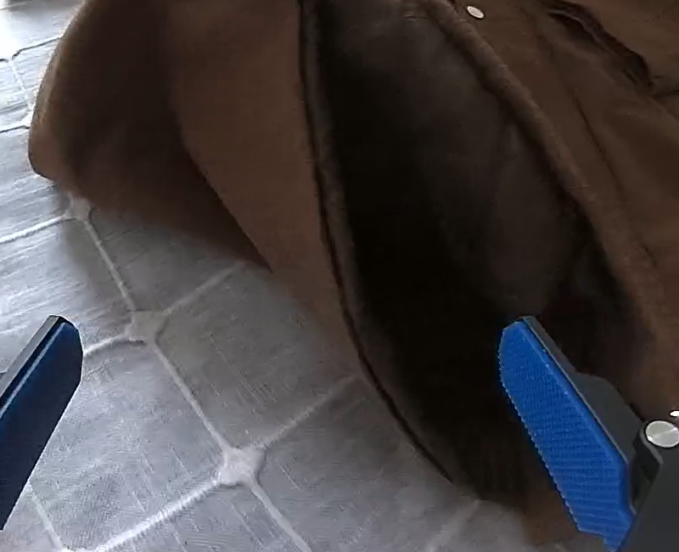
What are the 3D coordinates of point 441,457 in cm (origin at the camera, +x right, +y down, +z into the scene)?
(3.6, 6.5, 17.6)

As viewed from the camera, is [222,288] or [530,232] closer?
[530,232]

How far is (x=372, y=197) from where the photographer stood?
17.8cm

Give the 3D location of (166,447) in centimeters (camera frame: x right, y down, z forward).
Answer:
(-6.3, 6.7, 18.5)

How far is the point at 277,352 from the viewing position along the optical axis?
0.216m

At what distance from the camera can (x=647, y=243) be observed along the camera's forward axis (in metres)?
0.262

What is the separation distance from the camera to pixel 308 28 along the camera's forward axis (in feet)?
0.517

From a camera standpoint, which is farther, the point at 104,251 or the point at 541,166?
the point at 104,251

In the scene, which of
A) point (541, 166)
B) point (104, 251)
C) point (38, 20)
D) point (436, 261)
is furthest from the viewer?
point (38, 20)

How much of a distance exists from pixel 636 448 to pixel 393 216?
0.120 m

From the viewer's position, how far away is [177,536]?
0.546 feet

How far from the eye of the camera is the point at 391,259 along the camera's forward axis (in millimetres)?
184

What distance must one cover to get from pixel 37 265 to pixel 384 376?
16.2 centimetres

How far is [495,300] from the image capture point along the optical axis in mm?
172

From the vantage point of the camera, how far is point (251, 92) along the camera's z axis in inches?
6.67

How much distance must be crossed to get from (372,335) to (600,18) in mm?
394

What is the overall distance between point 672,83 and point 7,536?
530 millimetres

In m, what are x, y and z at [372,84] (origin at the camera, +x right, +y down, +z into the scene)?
(0.011, -0.062, 0.162)

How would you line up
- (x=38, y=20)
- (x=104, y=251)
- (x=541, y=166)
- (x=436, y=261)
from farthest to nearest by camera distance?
(x=38, y=20)
(x=104, y=251)
(x=436, y=261)
(x=541, y=166)

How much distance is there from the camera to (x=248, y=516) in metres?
0.176

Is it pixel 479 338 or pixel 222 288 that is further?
pixel 222 288

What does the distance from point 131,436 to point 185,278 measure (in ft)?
0.249

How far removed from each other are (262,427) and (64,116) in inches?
5.93
